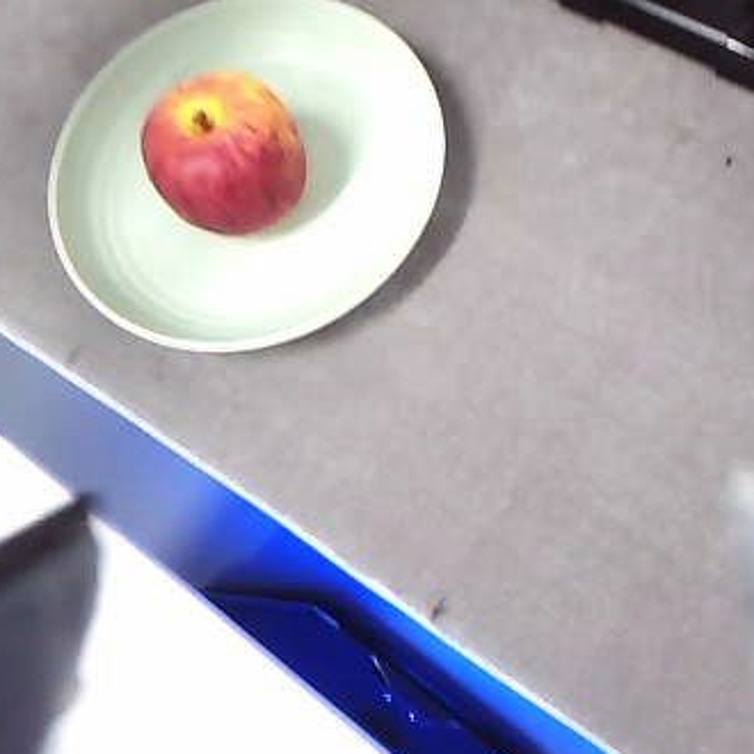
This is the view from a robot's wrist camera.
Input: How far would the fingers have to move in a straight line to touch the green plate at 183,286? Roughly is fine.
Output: 392 mm
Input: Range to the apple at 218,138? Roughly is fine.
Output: 457 mm
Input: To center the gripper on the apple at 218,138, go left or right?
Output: Left
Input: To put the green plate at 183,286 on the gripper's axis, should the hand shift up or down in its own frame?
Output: Down
